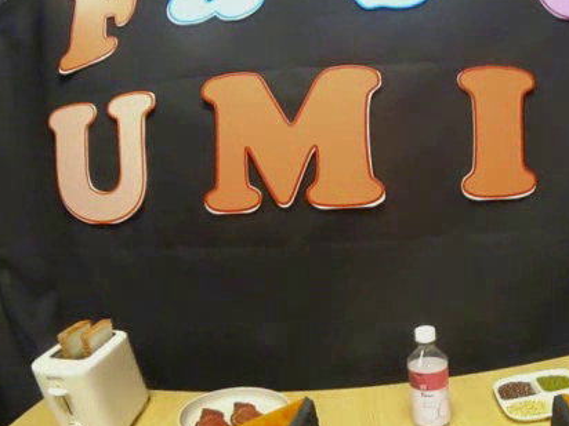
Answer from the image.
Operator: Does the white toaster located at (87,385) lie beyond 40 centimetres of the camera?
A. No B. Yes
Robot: B. Yes
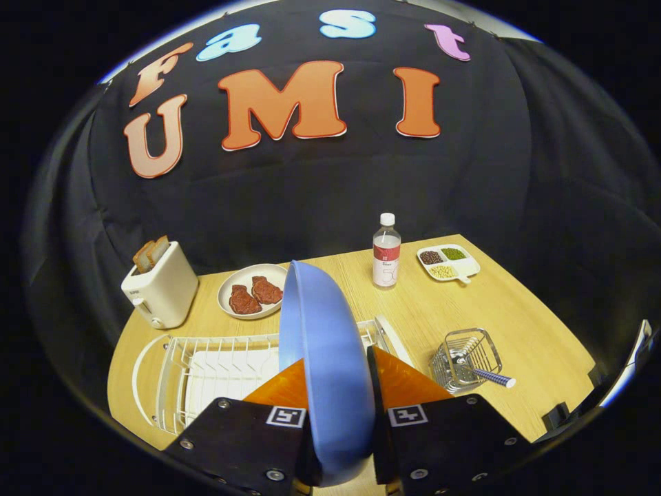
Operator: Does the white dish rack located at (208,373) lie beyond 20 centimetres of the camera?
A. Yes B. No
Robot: A. Yes
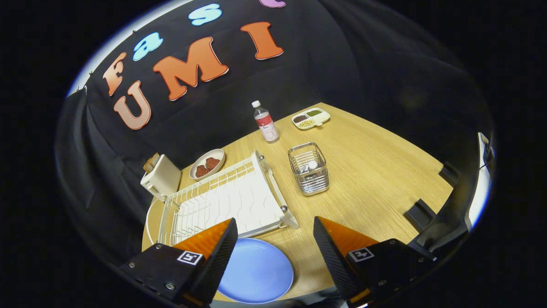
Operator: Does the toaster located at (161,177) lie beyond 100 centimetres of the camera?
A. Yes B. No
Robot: B. No
